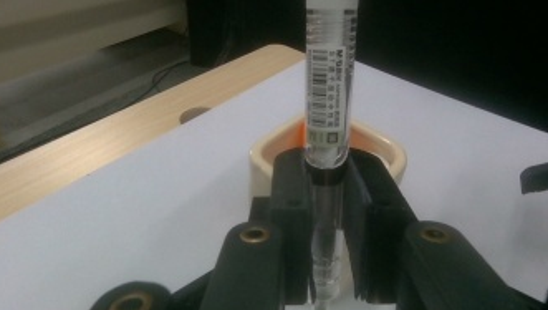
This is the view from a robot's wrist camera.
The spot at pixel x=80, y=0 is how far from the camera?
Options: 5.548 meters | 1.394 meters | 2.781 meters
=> 1.394 meters
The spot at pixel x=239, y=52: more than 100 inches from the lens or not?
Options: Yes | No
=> No
